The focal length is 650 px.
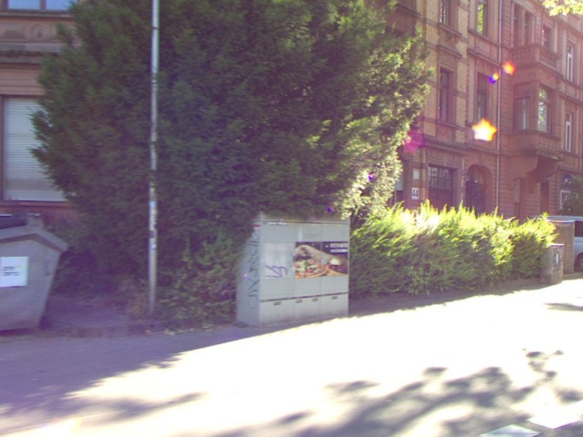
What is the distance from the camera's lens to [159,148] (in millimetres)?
8754

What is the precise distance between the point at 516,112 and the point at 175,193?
24.3 meters

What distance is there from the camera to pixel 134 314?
8.61 m

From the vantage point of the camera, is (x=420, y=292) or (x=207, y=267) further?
(x=420, y=292)

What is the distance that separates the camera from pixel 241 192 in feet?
28.8

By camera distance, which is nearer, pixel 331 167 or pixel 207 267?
pixel 207 267

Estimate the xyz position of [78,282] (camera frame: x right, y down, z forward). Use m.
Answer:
(-3.63, 1.04, 10.94)

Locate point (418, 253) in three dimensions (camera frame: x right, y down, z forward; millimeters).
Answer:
(2434, 654, 12498)

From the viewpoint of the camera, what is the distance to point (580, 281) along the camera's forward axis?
17.5 meters

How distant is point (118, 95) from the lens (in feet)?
28.0

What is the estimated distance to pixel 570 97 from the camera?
35327 mm

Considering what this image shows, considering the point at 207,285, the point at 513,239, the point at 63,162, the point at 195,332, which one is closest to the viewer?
the point at 195,332

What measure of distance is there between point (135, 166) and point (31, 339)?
2.59 m

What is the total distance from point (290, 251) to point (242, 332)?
4.96ft

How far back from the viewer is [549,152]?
29502 mm

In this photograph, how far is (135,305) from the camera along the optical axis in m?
8.97

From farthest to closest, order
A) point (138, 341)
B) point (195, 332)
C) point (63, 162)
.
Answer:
point (63, 162)
point (195, 332)
point (138, 341)

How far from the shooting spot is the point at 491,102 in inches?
1124

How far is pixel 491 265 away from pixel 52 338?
10431 mm

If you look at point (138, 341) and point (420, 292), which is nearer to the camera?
point (138, 341)

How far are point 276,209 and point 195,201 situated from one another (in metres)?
1.12

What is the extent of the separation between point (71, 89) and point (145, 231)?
212 centimetres

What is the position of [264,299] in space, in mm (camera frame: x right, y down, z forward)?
(-380, 1071, 8927)
